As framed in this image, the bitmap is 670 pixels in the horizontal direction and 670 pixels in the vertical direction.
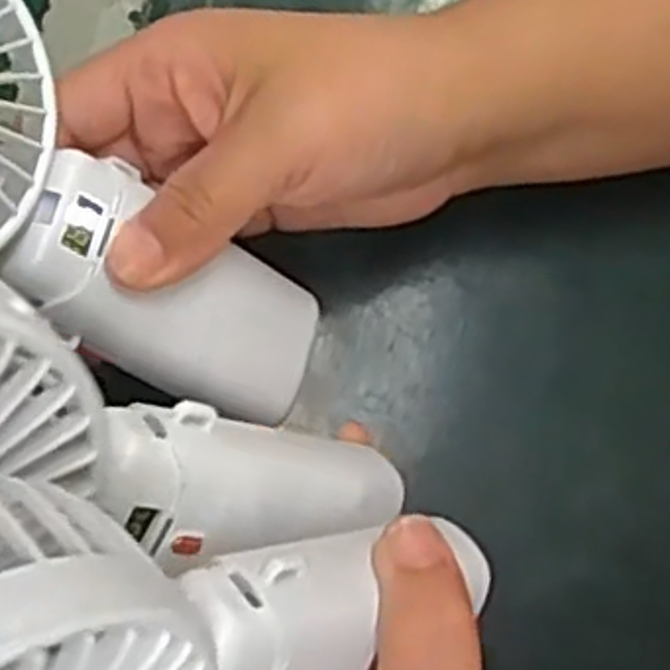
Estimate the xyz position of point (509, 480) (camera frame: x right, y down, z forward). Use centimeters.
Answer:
(5.3, 4.4, 37.1)

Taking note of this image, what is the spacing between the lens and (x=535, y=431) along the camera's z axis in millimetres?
376

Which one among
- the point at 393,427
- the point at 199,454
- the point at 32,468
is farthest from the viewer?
the point at 393,427

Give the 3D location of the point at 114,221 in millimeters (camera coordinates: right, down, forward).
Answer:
(-56, -29, 294)

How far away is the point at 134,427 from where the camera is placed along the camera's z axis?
0.254 metres

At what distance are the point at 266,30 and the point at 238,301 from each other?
0.238 ft

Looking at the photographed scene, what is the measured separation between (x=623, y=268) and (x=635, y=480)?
6.9 cm

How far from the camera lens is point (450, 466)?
14.56 inches

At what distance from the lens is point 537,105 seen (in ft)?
1.041

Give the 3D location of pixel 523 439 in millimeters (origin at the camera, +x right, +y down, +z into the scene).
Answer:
(58, 32, 375)

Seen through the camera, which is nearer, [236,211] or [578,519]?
[236,211]

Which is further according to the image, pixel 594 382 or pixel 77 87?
pixel 594 382

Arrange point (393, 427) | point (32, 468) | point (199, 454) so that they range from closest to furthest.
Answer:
1. point (32, 468)
2. point (199, 454)
3. point (393, 427)

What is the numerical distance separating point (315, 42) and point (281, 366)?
8.9 cm

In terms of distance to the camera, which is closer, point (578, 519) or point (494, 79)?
point (494, 79)

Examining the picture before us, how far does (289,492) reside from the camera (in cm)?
27.6

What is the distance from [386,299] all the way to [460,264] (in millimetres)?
28

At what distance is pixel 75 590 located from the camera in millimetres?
178

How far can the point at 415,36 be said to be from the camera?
0.307 m

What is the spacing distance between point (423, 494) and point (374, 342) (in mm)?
49

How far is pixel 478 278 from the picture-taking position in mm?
385

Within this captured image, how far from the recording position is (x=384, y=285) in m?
0.378

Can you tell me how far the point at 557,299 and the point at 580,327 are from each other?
1.1 cm
